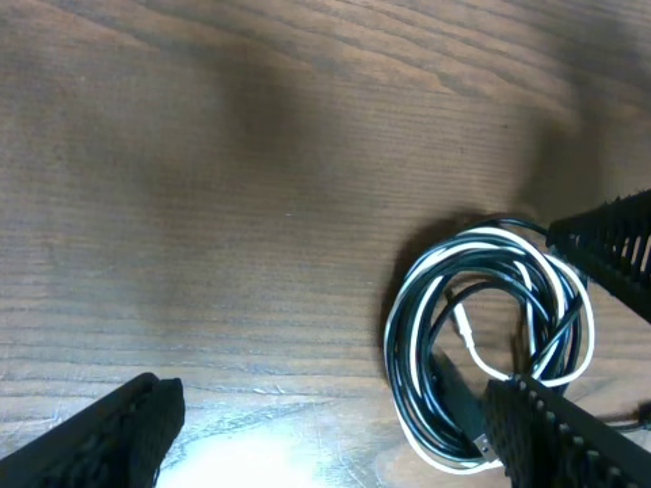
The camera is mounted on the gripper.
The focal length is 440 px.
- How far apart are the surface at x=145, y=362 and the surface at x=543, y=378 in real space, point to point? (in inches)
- 8.5 in.
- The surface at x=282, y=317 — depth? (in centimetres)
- 23.1 cm.
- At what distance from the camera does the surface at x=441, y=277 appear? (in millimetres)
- 238 mm.
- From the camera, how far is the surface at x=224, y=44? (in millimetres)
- 240 mm.
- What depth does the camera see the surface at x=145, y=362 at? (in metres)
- 0.212 m.
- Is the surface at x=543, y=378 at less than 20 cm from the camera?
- Nope.
